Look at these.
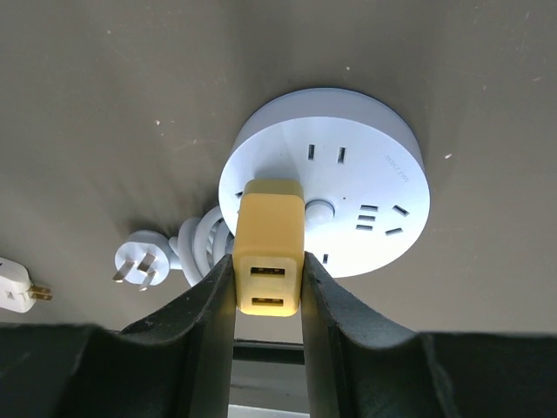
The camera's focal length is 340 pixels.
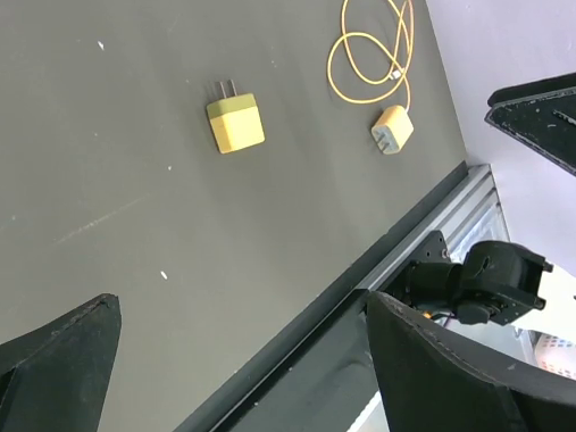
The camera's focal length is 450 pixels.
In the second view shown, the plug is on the right.
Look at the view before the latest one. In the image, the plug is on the left.
